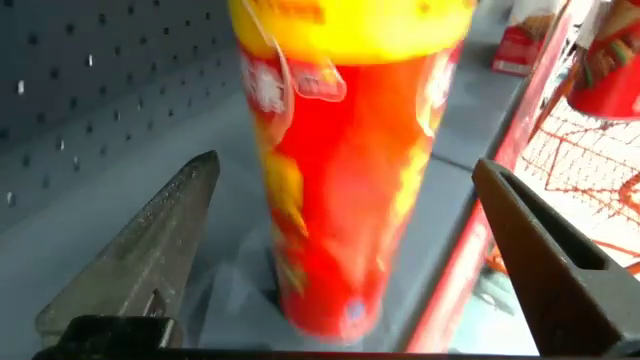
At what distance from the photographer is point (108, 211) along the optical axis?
25.2 cm

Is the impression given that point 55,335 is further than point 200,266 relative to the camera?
No

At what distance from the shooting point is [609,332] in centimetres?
6.6

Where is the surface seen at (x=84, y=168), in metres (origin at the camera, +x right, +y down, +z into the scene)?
(-0.202, -0.014, 0.279)

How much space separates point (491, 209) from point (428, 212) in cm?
15.4

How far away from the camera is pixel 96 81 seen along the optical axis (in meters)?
0.27

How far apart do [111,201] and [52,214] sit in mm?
40

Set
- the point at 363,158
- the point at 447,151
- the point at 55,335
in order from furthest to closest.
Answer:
1. the point at 447,151
2. the point at 363,158
3. the point at 55,335

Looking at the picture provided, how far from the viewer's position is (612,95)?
28.6cm

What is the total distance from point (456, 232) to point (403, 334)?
0.09 meters

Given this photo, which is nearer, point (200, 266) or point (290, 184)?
point (290, 184)

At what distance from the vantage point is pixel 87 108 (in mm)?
269

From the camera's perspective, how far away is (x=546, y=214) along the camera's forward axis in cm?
9.2

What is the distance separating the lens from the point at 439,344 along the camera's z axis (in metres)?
0.20

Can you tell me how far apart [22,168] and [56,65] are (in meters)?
0.08

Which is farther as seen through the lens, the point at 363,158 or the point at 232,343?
the point at 232,343

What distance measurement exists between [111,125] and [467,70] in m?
0.41

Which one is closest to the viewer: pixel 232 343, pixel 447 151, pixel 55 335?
pixel 55 335

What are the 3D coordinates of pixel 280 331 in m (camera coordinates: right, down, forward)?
(-0.023, 0.087, 0.194)

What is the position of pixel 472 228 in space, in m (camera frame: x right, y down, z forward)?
(0.116, 0.034, 0.249)

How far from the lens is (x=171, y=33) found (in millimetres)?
301

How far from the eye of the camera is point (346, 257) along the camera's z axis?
12.8 cm
